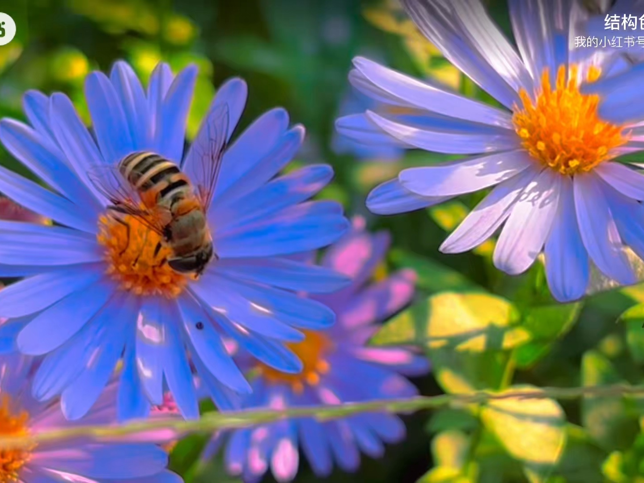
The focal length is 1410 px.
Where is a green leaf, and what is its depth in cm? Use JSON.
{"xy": [454, 322], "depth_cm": 15.7}
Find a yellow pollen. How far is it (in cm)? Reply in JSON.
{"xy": [566, 124], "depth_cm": 14.4}
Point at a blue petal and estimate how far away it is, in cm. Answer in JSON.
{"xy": [429, 95], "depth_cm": 14.3}
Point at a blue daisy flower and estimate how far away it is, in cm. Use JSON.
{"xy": [125, 258], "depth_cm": 14.1}
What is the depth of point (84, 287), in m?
0.139
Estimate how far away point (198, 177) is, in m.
0.145
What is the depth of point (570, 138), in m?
0.143
